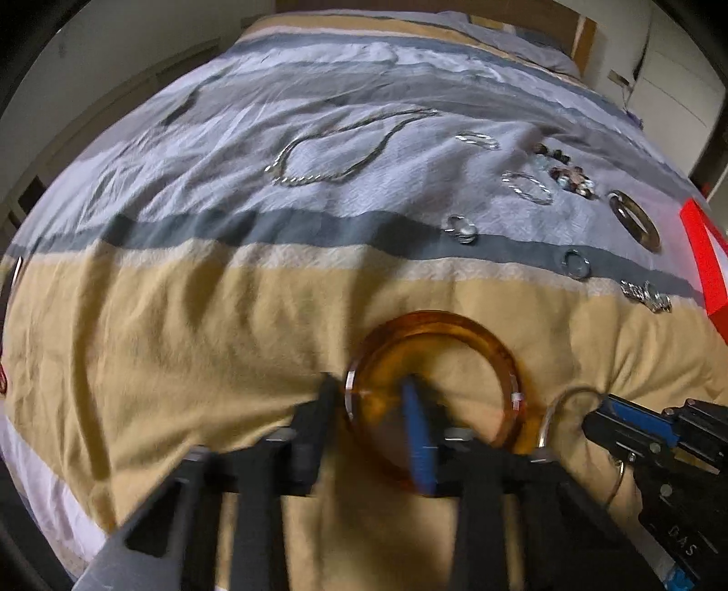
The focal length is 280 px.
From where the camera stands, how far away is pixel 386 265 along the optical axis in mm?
130

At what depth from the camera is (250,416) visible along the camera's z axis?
0.10 metres

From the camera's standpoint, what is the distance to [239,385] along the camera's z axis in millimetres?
105

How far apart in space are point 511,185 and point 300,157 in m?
0.15

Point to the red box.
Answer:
(703, 254)

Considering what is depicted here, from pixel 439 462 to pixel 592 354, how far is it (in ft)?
0.35

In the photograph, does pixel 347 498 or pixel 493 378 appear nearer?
pixel 347 498

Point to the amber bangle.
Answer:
(473, 338)

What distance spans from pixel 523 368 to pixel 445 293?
0.05m

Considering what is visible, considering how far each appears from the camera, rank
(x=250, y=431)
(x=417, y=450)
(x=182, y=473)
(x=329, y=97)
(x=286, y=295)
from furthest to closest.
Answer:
(x=329, y=97) → (x=286, y=295) → (x=250, y=431) → (x=417, y=450) → (x=182, y=473)

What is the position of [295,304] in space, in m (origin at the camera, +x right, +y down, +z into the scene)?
(-0.032, -0.002, 0.118)

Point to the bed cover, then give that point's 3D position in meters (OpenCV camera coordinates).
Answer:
(159, 327), at (-0.106, 0.009, 0.113)

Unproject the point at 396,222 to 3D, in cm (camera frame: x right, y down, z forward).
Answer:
(1.4, -4.6, 14.3)

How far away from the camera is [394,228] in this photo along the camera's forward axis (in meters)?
0.14

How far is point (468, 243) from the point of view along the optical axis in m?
0.14

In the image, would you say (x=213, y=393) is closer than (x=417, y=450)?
No

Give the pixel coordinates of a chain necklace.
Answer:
(336, 150)

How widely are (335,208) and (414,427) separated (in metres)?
0.12

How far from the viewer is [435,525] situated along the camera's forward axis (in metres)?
0.08

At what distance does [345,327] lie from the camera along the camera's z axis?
11.3 cm

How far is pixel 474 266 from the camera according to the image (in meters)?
0.13
